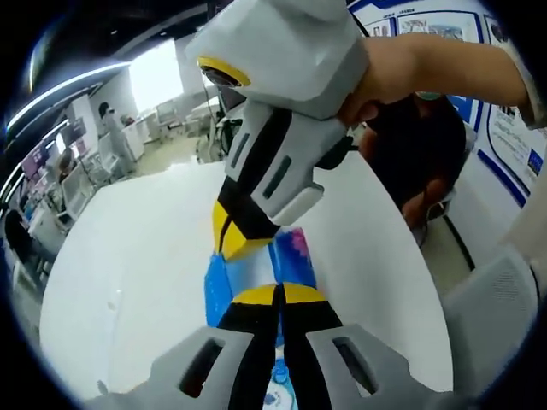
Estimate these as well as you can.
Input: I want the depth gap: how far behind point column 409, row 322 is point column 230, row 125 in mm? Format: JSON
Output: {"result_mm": 381}
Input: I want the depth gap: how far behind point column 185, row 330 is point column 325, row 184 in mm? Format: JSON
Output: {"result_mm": 220}
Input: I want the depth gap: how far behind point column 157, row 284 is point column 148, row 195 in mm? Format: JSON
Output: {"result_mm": 207}
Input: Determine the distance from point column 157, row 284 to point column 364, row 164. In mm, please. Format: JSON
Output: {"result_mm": 568}
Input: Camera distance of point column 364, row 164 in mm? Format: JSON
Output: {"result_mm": 466}
